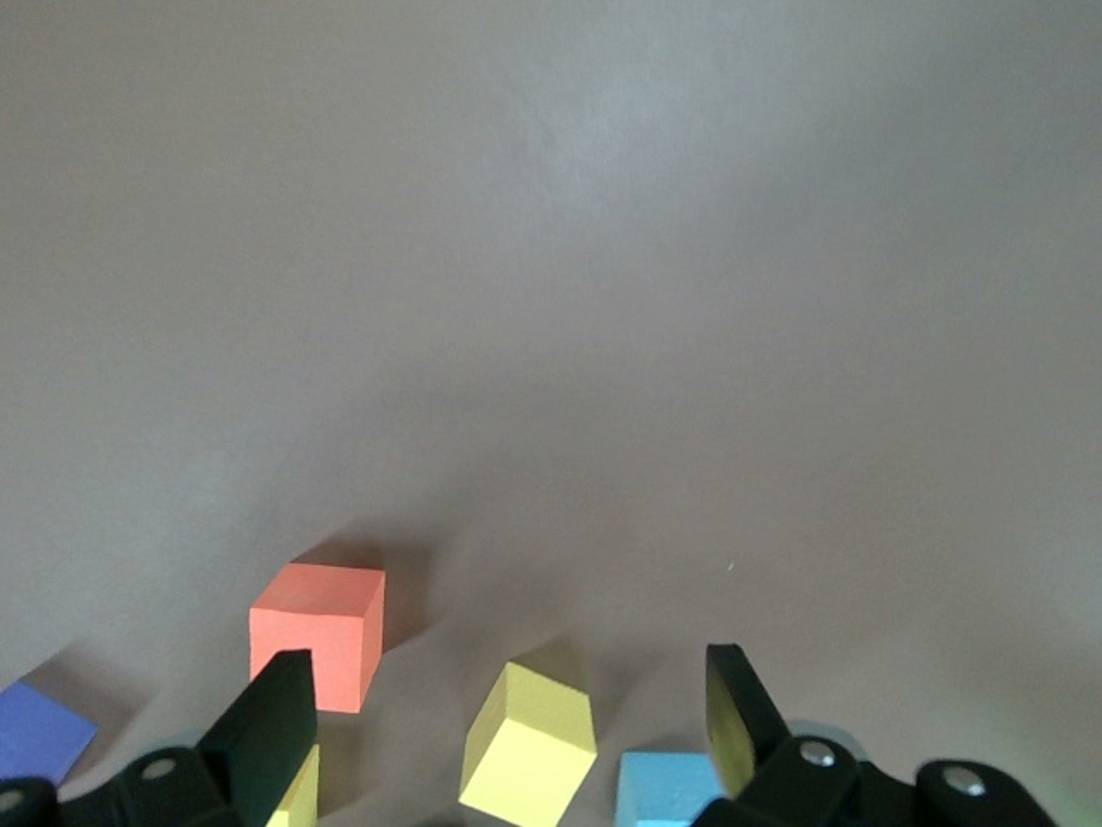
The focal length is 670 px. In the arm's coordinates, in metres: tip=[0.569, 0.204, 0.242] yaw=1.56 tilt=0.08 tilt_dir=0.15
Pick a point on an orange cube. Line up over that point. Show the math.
Orange cube: pixel (322, 610)
Going straight down, the gripper lands at: (528, 437)
Offset right in the picture ≈ -0.116 m
Offset up in the picture ≈ -0.085 m
Picture right, in the arm's axes = (cos(yaw), sin(yaw)) = (cos(1.56), sin(1.56)) = (0.011, 1.000)
Picture up, in the arm's axes = (-sin(yaw), cos(yaw)) = (-1.000, 0.011)
Move = offset right × picture right + offset up × picture up = -0.116 × (0.011, 1.000) + (-0.085) × (-1.000, 0.011) = (0.084, -0.117) m
Target = tip + move = (0.569, 0.204) + (0.084, -0.117) = (0.653, 0.087) m
Distance to move = √(0.084² + (-0.117)²) = 0.144 m
Lined up already (within 0.02 m)? 0.144 ≥ 0.02, so no
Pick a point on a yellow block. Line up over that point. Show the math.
Yellow block: pixel (529, 753)
Going straight down, the gripper lands at: (528, 437)
Offset right in the picture ≈ -0.003 m
Offset up in the picture ≈ -0.173 m
Picture right, in the arm's axes = (cos(yaw), sin(yaw)) = (cos(1.56), sin(1.56)) = (0.011, 1.000)
Picture up, in the arm's axes = (-sin(yaw), cos(yaw)) = (-1.000, 0.011)
Move = offset right × picture right + offset up × picture up = -0.003 × (0.011, 1.000) + (-0.173) × (-1.000, 0.011) = (0.173, -0.005) m
Target = tip + move = (0.569, 0.204) + (0.173, -0.005) = (0.742, 0.199) m
Distance to move = √(0.173² + (-0.005)²) = 0.173 m
Lined up already (within 0.02 m)? 0.173 ≥ 0.02, so no
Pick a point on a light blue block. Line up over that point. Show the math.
Light blue block: pixel (663, 791)
Going straight down, the gripper lands at: (528, 437)
Offset right in the picture ≈ 0.080 m
Offset up in the picture ≈ -0.226 m
Picture right, in the arm's axes = (cos(yaw), sin(yaw)) = (cos(1.56), sin(1.56)) = (0.011, 1.000)
Picture up, in the arm's axes = (-sin(yaw), cos(yaw)) = (-1.000, 0.011)
Move = offset right × picture right + offset up × picture up = 0.080 × (0.011, 1.000) + (-0.226) × (-1.000, 0.011) = (0.227, 0.078) m
Target = tip + move = (0.569, 0.204) + (0.227, 0.078) = (0.796, 0.282) m
Distance to move = √(0.227² + 0.078²) = 0.240 m
Lined up already (within 0.02 m)? 0.240 ≥ 0.02, so no
